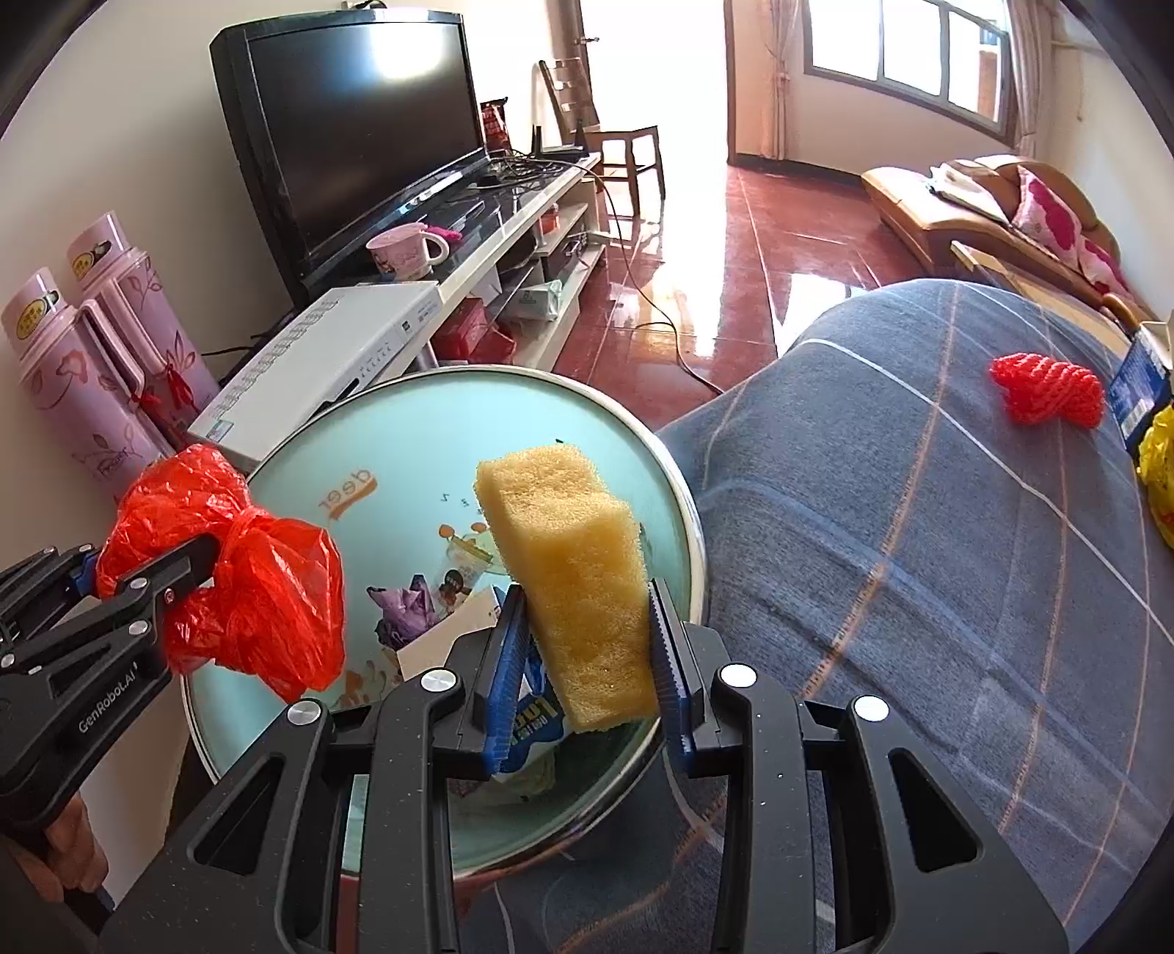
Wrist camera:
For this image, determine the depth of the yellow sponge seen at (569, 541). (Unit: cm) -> 10.1 centimetres
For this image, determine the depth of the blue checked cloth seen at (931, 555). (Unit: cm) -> 11.3 centimetres
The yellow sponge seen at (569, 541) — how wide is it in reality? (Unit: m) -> 0.029 metres
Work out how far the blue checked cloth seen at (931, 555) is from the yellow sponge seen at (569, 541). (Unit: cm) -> 11.8 centimetres
